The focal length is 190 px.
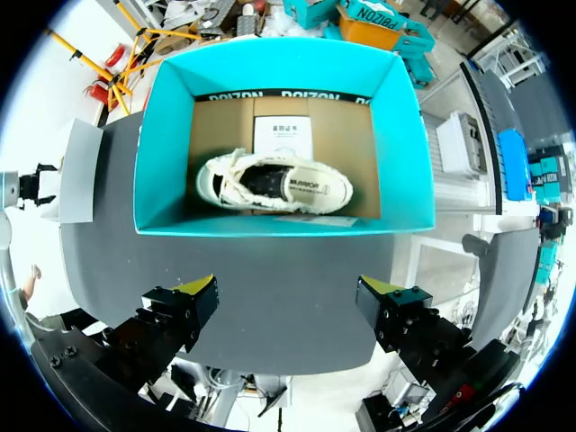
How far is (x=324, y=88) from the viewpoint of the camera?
1.008ft

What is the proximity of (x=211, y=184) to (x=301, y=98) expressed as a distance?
249 millimetres

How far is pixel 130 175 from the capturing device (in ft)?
1.126

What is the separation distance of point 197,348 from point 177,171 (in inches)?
16.72

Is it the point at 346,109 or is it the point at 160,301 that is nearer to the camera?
the point at 160,301

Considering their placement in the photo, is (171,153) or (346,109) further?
(346,109)

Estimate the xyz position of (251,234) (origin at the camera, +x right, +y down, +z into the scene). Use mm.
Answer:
(-39, 21, 194)

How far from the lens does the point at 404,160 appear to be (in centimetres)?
25.5

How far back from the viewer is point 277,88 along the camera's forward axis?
312mm

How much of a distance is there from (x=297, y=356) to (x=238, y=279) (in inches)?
9.47

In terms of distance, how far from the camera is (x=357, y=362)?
36.2 centimetres

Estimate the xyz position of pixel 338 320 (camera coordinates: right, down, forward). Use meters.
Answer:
(0.108, 0.232, 0.356)

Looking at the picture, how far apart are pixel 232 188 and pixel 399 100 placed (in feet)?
1.002

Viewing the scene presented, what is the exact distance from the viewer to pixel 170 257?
13.67 inches

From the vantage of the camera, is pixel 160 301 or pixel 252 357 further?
pixel 252 357

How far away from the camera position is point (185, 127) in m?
0.317

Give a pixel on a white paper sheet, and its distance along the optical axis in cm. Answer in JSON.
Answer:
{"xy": [281, 135], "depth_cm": 34.6}

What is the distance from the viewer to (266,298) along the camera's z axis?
35.2cm
